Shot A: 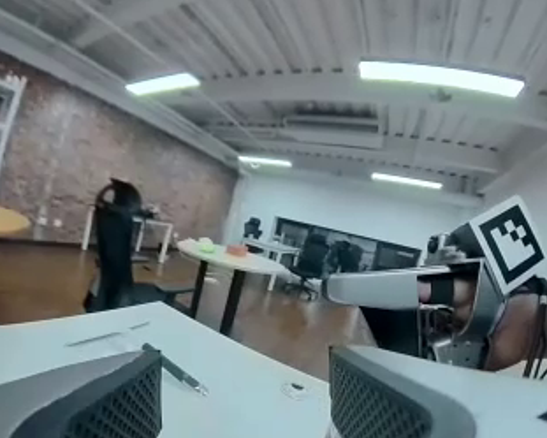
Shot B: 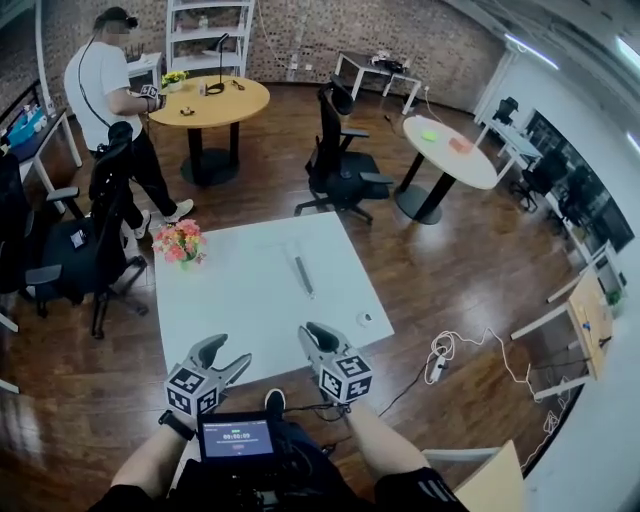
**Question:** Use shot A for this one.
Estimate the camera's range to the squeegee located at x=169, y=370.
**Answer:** 0.5 m

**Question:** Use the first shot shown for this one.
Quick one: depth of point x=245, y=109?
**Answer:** 4.4 m

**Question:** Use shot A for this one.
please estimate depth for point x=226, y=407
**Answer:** 0.4 m

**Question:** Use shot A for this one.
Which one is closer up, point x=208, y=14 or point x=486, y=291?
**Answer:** point x=486, y=291

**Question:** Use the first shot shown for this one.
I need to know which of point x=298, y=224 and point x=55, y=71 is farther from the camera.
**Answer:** point x=298, y=224

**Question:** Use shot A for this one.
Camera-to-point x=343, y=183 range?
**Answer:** 5.5 m

